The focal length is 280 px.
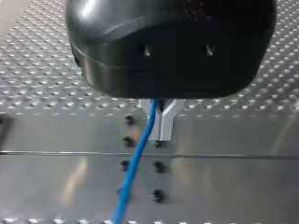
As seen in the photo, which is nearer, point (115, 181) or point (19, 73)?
point (115, 181)

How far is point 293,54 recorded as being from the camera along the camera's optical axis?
411mm

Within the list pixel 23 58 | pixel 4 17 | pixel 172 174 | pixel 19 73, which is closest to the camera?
pixel 172 174

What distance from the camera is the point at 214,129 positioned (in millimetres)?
301

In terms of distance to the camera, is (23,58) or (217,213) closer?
(217,213)

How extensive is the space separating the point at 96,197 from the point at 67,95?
143mm

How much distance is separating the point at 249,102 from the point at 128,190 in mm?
184

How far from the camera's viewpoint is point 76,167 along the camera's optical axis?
26.2 centimetres

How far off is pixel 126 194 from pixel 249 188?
0.11 m

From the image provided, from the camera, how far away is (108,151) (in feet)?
0.91

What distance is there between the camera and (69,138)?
0.944ft

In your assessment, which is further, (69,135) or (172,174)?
(69,135)

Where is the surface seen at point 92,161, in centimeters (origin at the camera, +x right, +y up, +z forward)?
(-5.4, -4.7, 26.8)

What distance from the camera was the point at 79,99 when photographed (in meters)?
0.33

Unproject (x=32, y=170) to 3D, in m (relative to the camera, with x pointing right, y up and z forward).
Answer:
(-0.109, -0.054, 0.259)

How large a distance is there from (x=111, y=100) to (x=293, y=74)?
235 millimetres

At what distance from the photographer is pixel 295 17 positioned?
49.2 cm

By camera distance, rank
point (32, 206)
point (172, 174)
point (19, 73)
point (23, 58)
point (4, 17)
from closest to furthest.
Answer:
point (32, 206) < point (172, 174) < point (19, 73) < point (23, 58) < point (4, 17)

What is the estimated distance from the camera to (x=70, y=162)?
0.872 feet

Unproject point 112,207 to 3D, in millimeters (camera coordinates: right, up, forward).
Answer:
(-31, -80, 234)

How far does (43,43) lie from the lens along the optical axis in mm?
419

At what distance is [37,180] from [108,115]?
10.2cm

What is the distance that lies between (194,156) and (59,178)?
0.13m
